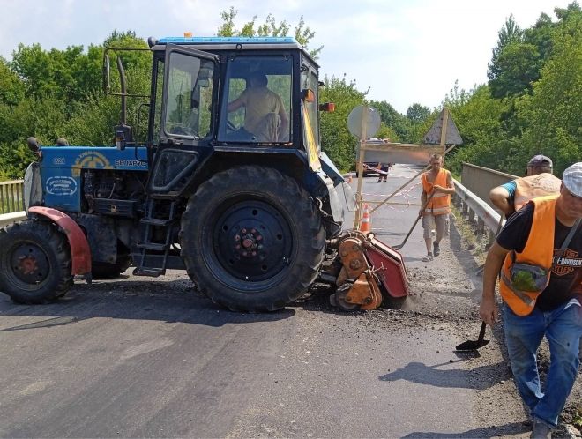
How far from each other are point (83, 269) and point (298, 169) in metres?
2.61

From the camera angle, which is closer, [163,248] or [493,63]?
[163,248]

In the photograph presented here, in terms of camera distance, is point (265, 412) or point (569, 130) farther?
point (569, 130)

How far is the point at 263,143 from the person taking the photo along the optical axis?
646 cm

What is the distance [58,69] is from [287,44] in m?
48.2

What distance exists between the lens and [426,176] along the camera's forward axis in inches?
418

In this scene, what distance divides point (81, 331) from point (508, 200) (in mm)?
3970

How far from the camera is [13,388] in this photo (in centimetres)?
440

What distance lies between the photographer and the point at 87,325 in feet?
19.3

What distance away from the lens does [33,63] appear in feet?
163

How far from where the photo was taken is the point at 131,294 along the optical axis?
711 cm

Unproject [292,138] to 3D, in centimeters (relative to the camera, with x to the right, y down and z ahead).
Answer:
(1, -85, 644)

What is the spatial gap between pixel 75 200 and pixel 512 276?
5229 mm

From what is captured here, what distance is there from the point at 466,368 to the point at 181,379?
2293 millimetres

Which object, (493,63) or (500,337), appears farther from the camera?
(493,63)

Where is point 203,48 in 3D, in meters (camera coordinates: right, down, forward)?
(-0.94, -1.84, 6.54)

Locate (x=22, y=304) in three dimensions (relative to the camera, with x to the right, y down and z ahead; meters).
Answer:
(-2.95, 0.94, 6.71)

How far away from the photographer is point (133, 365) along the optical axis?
15.9 ft

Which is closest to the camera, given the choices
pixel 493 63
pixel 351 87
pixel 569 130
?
pixel 569 130

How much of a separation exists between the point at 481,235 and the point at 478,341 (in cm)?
721

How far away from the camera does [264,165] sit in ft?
21.5

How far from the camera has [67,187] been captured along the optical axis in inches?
284

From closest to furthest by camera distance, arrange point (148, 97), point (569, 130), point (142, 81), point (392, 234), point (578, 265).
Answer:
1. point (578, 265)
2. point (148, 97)
3. point (392, 234)
4. point (142, 81)
5. point (569, 130)
